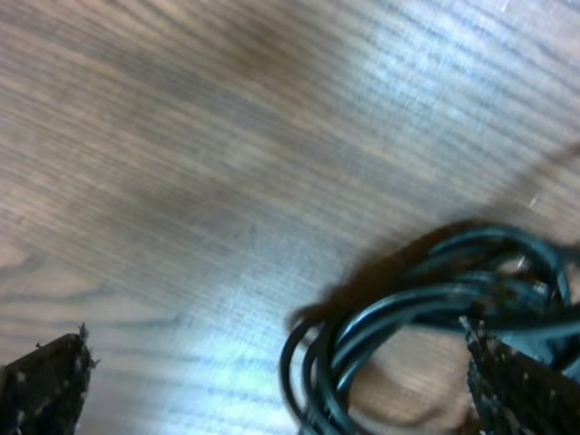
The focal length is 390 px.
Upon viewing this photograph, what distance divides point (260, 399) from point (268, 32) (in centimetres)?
14.6

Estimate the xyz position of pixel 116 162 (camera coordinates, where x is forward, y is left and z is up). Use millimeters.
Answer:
(145, 65, 21)

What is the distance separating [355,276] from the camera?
15.1 centimetres

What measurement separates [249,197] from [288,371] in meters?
0.08

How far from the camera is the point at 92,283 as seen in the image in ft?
0.52

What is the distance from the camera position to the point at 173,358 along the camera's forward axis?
167 millimetres

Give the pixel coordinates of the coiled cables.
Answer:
(439, 301)

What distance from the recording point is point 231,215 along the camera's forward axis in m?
0.15

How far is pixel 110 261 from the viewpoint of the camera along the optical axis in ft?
0.51

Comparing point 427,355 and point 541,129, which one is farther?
point 427,355

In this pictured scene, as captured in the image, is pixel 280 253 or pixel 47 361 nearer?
pixel 47 361

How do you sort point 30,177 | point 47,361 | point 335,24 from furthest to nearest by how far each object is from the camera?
point 30,177 → point 335,24 → point 47,361

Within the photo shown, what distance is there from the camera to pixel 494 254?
14.4cm

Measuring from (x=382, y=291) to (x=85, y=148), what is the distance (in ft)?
0.41

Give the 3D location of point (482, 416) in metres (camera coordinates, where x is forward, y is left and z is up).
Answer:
(0.088, -0.043, -0.044)

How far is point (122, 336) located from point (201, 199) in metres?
0.07

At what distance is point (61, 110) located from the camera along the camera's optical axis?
0.460 feet

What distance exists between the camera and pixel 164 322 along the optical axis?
0.16m
